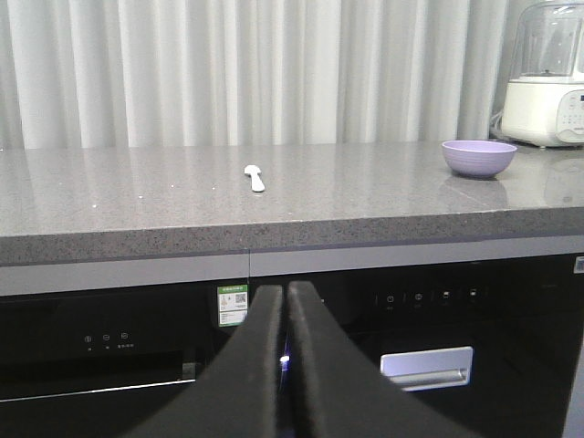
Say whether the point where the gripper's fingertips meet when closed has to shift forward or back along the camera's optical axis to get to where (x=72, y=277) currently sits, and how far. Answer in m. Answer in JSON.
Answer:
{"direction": "forward", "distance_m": 0.467}

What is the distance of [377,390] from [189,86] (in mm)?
1218

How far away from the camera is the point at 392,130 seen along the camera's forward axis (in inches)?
53.27

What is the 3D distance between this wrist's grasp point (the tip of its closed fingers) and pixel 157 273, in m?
0.545

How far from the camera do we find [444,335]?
0.738 m

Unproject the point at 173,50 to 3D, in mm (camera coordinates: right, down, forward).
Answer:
(-282, -391, 1187)

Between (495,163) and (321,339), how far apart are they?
0.835 metres

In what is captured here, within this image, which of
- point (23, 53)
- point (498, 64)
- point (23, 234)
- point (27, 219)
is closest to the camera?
point (23, 234)

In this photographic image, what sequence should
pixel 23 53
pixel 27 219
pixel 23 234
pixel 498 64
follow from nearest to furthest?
pixel 23 234 → pixel 27 219 → pixel 23 53 → pixel 498 64

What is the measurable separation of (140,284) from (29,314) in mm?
144

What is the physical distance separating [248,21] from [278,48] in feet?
0.343

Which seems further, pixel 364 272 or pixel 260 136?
pixel 260 136

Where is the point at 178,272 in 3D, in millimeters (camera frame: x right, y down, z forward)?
(-145, 102, 636)

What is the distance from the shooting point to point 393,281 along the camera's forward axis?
694 millimetres

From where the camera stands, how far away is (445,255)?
27.24 inches

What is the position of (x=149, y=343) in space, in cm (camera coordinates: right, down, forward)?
(-19.4, 21.0, 66.5)

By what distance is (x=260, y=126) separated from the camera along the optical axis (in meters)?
1.285

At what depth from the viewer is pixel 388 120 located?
1347mm

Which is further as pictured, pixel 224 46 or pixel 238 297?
pixel 224 46

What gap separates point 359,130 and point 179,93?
52.2 centimetres

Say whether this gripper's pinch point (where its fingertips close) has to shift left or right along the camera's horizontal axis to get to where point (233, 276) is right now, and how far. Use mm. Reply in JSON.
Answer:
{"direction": "left", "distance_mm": 70}

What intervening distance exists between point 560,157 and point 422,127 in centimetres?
39.3

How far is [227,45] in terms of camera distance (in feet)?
3.931

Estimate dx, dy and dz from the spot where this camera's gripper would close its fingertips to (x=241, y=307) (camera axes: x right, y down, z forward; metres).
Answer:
(-0.060, 0.128, 0.546)

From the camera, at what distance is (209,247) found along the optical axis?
2.040 feet

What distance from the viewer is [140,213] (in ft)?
2.179
